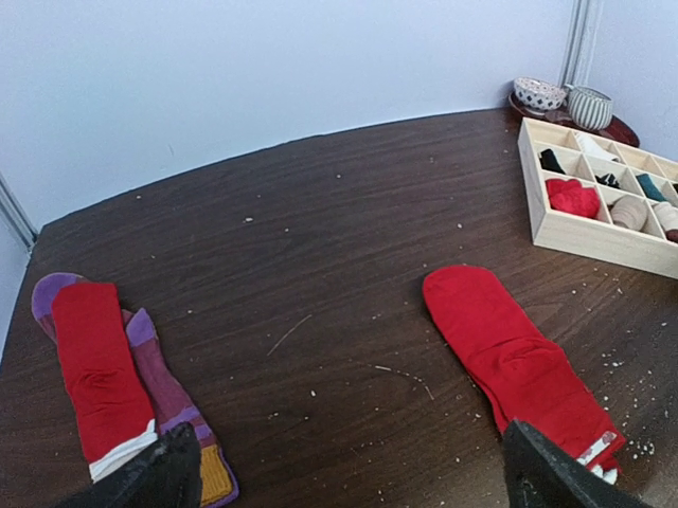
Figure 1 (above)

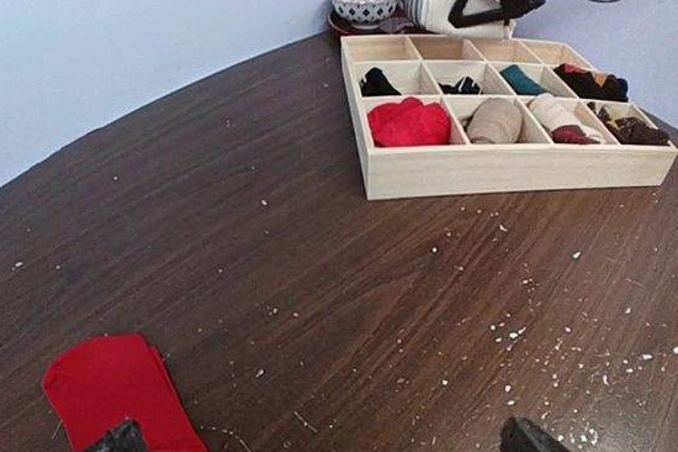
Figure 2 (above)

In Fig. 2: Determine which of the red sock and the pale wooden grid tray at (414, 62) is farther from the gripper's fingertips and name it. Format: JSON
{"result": "pale wooden grid tray"}
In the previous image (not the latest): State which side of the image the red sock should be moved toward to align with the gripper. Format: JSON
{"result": "left"}
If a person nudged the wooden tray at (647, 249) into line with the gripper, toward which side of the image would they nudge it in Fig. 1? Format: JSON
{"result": "left"}
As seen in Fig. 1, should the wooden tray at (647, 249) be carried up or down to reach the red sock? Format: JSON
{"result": "down"}
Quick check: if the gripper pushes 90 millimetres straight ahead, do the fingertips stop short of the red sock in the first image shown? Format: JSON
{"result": true}
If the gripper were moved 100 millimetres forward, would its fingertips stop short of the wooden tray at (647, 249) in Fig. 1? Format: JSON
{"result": true}
